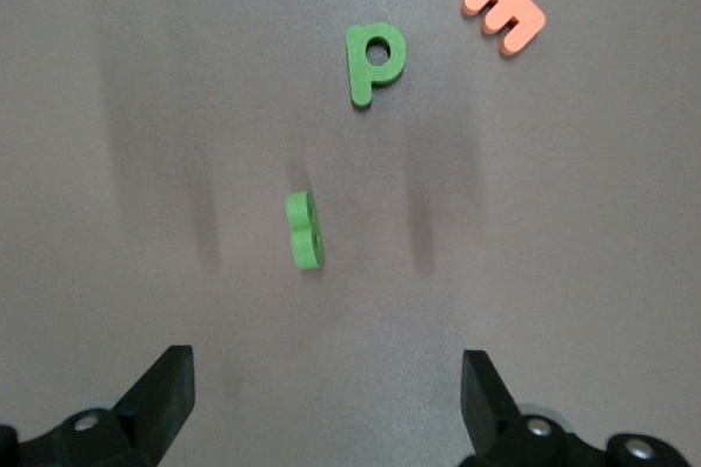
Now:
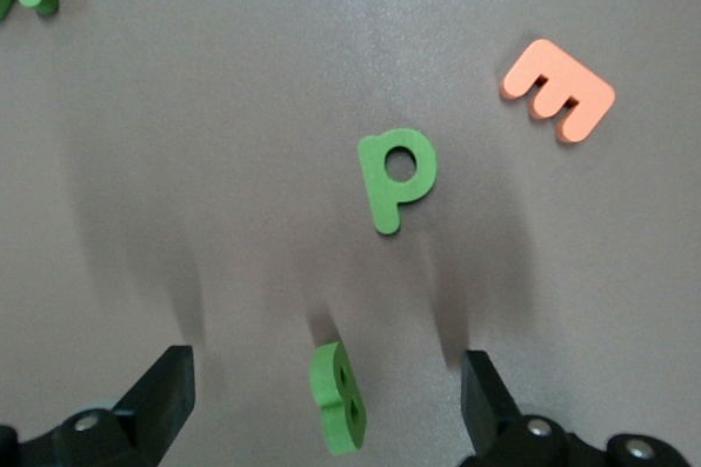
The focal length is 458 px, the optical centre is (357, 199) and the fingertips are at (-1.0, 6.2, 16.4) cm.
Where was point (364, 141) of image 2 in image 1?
[351, 29]
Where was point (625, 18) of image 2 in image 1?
out of view
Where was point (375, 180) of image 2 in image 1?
[357, 62]
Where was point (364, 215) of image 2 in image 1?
[344, 92]
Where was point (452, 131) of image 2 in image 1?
[421, 34]
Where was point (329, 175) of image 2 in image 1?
[321, 55]
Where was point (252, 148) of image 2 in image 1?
[260, 27]
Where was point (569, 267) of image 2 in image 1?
[507, 154]
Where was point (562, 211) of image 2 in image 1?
[498, 108]
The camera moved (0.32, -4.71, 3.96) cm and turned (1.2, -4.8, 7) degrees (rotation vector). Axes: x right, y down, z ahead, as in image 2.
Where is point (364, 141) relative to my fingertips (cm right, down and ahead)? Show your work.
Match in image 1: (351, 29)
Lens distortion: small
Without the rotation = (351, 29) rotated by (-1.2, 4.8, -7) degrees = (369, 39)
Shift in y = 39 - 141 = -102 px
Pixels from centre = 39 - 199 = -160 px
Depth = (focal length * move down - pixels from centre * move ahead) / shift = (458 * (-4.71) - (-160) * 3.96) / (-102) = (-2157.18 - (-633.6)) / (-102) = -1523.58 / (-102) = 14.9 cm
Right of the camera = (x - centre x) * depth / focal length = (364 - 357) * 14.9 / 458 = 0.2 cm
Down from the camera = (y - centre y) * depth / focal length = (141 - 199) * 14.9 / 458 = -1.9 cm
Offset = (right, down, depth) - fingertips = (0.2, -1.9, 14.9) - (-1.0, 6.2, 16.4) = (1.2, -8.1, -1.5) cm
Would closing now pinch that exact spot? no
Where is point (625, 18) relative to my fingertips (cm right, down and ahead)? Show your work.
Match in image 1: out of view, so can't triangulate
Depth by eye ≈ 14.5 cm
Right of the camera = (x - centre x) * depth / focal length = (625 - 357) * 14.5 / 458 = 8.5 cm
Down from the camera = (y - centre y) * depth / focal length = (18 - 199) * 14.5 / 458 = -5.7 cm
Offset = (right, down, depth) - fingertips = (8.5, -5.7, 14.5) - (-1.0, 6.2, 16.4) = (9.5, -11.9, -1.9) cm
Would closing now pinch that exact spot? no
